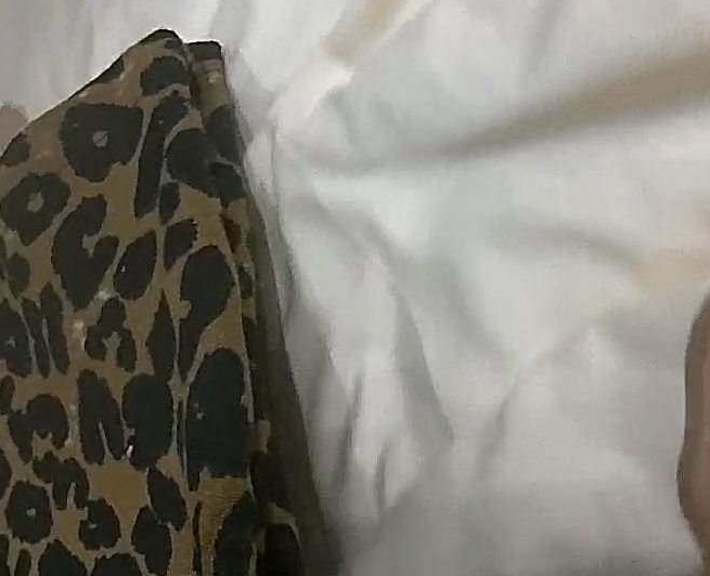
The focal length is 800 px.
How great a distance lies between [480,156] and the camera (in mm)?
165

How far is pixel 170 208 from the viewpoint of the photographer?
0.188 m

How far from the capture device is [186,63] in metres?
0.207

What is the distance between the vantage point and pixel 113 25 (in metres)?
0.306

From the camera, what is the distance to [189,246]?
182 millimetres

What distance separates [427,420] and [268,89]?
0.324 ft

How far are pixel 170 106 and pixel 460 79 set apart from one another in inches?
2.99

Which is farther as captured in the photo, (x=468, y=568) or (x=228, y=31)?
(x=228, y=31)

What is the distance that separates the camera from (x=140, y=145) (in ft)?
0.650

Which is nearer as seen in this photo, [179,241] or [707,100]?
[707,100]

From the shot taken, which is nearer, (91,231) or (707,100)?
(707,100)

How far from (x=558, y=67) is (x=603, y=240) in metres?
0.033

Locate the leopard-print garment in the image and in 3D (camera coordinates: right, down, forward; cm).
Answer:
(86, 347), at (-6.7, 1.4, 19.4)

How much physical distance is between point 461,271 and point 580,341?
0.101ft

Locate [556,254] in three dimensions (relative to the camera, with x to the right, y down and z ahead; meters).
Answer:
(0.038, -0.007, 0.150)

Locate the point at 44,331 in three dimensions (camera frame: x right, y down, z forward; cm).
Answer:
(-8.3, 1.1, 20.7)

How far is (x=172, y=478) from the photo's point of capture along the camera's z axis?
16.6 centimetres

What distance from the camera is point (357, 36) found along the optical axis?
7.82 inches
